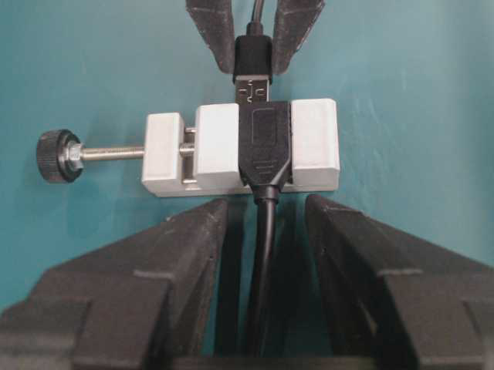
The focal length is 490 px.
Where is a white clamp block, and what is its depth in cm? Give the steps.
Position in the image: (162, 165)
Edge pixels: (161, 191), (163, 113)
Apparent size = sqrt((163 - 161)**2 + (191 - 113)**2) = 78 px
Real size ~ 2.4 cm
Distance = focal length * real size / apparent size = 490 * 2.4 / 78 = 15.1 cm
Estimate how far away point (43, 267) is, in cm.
16.1
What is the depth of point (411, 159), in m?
0.160
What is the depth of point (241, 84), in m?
0.155
